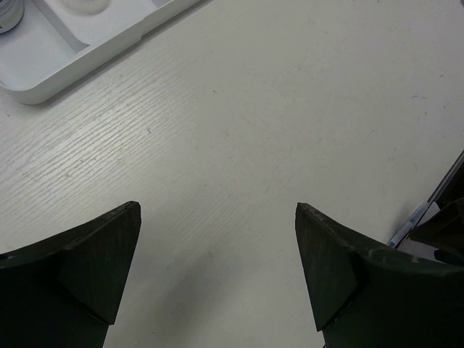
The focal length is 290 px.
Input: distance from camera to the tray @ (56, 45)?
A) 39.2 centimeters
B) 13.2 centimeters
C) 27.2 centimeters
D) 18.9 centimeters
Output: C
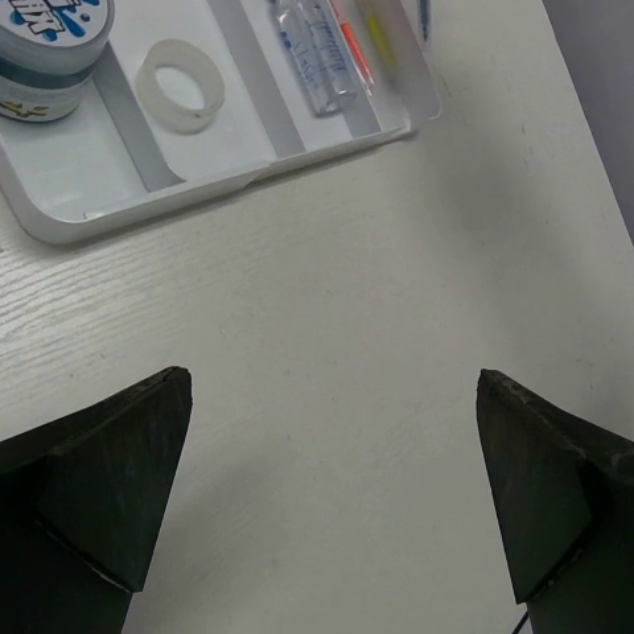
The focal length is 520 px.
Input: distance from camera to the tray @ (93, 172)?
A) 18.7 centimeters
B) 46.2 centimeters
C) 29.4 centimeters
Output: C
